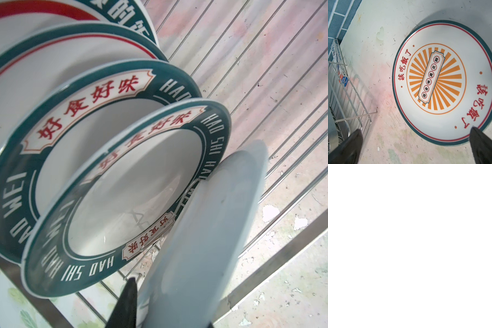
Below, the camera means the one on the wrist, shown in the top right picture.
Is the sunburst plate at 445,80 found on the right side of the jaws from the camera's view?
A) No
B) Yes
B) Yes
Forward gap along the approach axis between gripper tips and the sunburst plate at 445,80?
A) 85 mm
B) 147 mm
A) 85 mm
